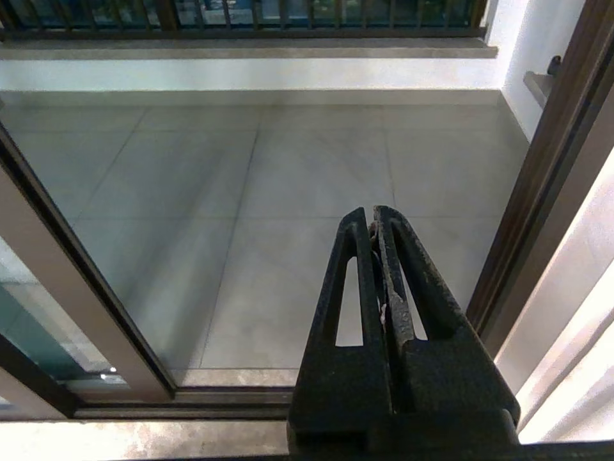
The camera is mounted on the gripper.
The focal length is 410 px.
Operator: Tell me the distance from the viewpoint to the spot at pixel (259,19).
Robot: 1.97 metres or so.
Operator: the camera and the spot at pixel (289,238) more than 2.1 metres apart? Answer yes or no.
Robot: no
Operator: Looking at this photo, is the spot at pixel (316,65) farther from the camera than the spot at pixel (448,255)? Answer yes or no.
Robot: yes
